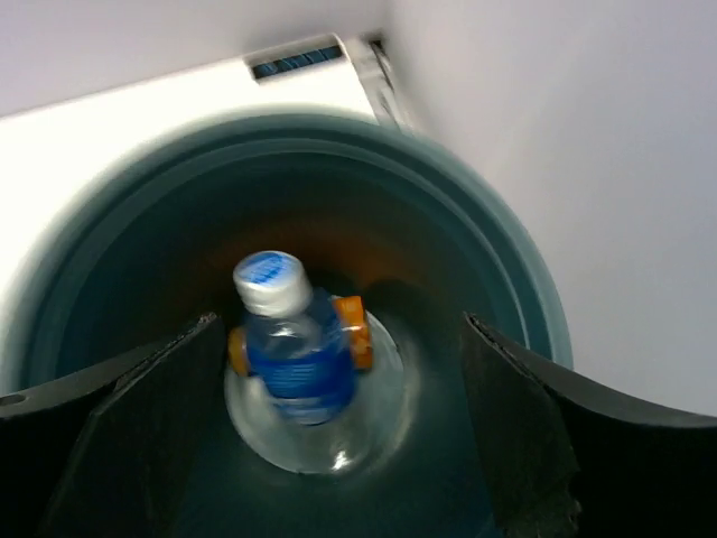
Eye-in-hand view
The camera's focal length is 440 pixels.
So how far away from us is the spot at pixel (x=199, y=145) in this picture?
Answer: around 20 centimeters
depth from camera for the spot at pixel (x=114, y=253)
Answer: around 21 centimeters
How far from the camera would you say the spot at pixel (x=255, y=141) is?
Answer: around 21 centimeters
Give me the depth of the spot at pixel (x=699, y=316).
Answer: around 25 centimeters
